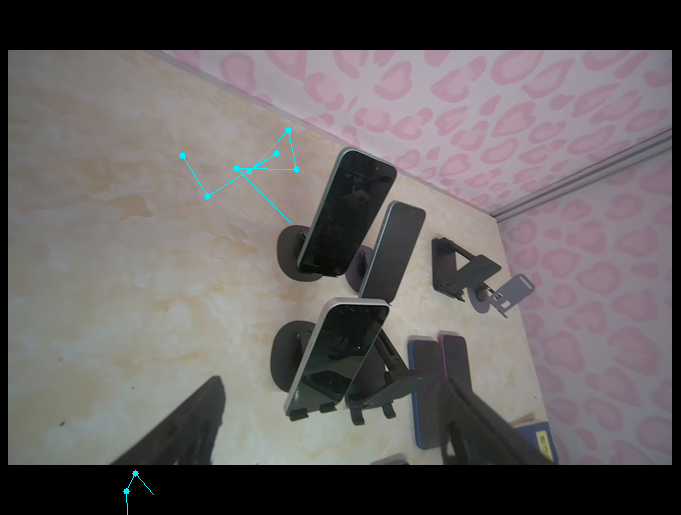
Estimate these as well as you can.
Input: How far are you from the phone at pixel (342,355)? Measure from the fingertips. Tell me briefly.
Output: The fingertips are 141 millimeters from the phone at pixel (342,355).
